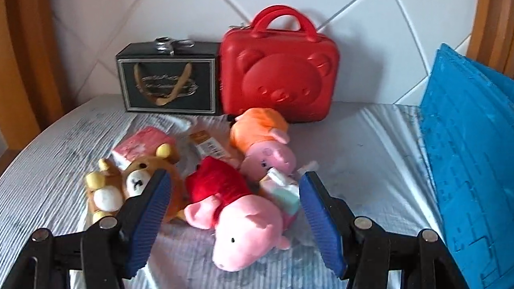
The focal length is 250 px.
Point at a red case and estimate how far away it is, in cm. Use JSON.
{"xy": [284, 70], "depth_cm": 55.3}
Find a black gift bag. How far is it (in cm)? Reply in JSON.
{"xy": [166, 75], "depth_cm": 62.0}
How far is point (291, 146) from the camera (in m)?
0.651
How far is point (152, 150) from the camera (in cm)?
48.2
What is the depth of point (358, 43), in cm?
64.7
